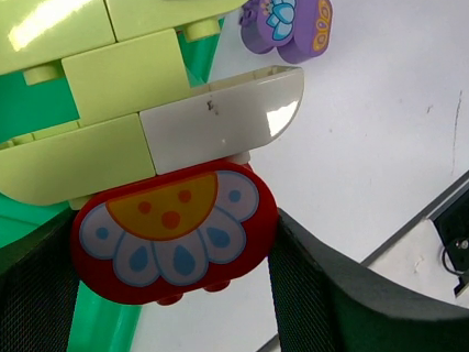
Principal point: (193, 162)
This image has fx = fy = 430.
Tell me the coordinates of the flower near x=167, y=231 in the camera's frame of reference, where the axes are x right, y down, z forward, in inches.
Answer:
(-0.3, 0.8, 5.0)
